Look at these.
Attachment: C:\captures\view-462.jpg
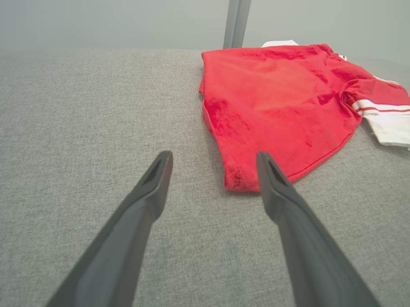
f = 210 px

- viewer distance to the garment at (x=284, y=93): 27 cm
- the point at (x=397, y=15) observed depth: 76 cm
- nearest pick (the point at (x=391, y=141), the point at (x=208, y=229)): The point at (x=208, y=229)
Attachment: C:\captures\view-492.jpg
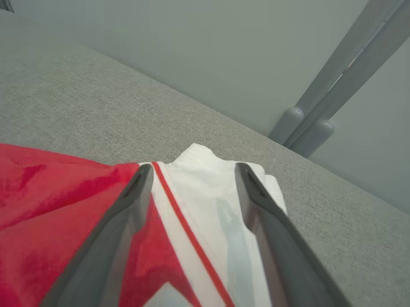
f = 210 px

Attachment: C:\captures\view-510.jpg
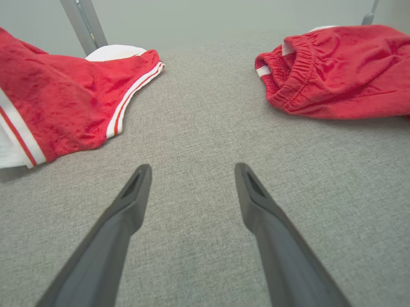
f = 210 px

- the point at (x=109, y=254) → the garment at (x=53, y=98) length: 19 cm
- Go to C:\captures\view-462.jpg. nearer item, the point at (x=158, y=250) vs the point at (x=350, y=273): The point at (x=350, y=273)
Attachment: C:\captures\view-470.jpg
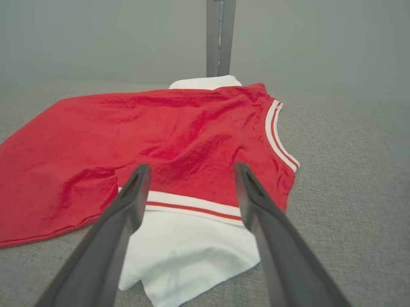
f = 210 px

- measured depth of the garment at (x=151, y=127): 30 cm
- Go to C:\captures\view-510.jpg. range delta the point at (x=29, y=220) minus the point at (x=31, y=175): -3 cm
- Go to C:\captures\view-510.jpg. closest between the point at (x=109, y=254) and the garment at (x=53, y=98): The point at (x=109, y=254)
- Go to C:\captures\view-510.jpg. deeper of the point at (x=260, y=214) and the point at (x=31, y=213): The point at (x=31, y=213)
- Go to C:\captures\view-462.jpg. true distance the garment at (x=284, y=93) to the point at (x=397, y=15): 96 cm
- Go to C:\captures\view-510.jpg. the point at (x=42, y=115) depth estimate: 18 cm
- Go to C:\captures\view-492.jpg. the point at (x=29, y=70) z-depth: 21 cm
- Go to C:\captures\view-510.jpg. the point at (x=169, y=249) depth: 14 cm
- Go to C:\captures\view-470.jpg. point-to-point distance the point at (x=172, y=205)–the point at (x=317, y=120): 26 cm
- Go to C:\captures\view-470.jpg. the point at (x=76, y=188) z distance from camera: 21 cm
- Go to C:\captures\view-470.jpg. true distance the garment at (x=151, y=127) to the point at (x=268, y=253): 26 cm
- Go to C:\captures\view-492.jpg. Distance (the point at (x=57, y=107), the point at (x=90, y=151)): 6 cm
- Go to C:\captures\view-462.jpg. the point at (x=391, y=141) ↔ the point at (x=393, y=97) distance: 10 cm
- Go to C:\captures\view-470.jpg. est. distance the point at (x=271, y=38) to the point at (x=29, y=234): 68 cm
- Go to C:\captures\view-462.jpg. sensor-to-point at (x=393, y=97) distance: 28 cm
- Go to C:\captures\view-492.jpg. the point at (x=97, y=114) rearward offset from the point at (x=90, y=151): 3 cm
